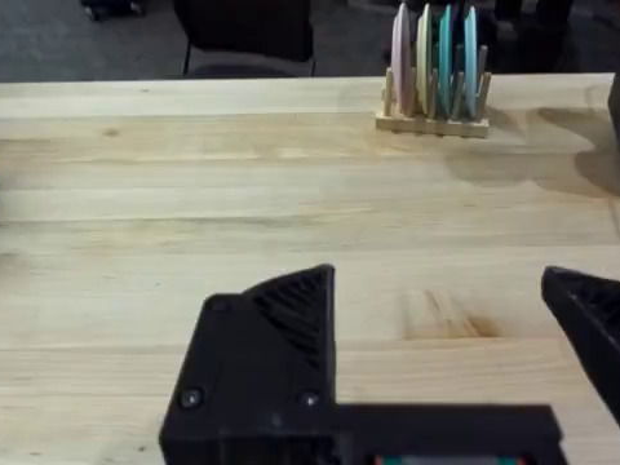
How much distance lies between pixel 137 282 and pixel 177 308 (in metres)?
0.05

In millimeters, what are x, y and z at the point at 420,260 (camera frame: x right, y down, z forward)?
(97, 24, 407)

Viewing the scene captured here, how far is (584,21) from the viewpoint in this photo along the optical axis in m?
3.05

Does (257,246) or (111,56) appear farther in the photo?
(111,56)

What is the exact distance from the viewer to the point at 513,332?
0.35 m

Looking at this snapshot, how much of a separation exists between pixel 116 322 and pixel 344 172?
260 mm

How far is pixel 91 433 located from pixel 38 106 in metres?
0.46

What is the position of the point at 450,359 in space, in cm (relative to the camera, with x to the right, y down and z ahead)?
(10.3, 9.3, 33.9)

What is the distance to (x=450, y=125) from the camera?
0.53 m

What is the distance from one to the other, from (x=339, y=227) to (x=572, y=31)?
325.7 centimetres

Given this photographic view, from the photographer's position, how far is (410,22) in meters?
0.52

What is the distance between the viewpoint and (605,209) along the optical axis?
17.32 inches

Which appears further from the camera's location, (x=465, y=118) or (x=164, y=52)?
(x=164, y=52)

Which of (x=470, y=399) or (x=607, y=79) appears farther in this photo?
(x=607, y=79)

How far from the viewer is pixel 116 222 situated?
0.46m

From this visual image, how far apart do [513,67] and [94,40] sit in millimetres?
2371

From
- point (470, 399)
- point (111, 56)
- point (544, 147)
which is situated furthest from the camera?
point (111, 56)

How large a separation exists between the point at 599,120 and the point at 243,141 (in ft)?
1.40

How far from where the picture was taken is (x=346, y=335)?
359 mm

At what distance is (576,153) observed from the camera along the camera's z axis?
50.5 cm

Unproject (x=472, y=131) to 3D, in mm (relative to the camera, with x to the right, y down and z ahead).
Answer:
(185, -115, 528)

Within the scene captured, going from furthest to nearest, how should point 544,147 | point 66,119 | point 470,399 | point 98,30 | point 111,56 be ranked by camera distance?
point 98,30
point 111,56
point 66,119
point 544,147
point 470,399

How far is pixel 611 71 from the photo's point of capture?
253.7 centimetres
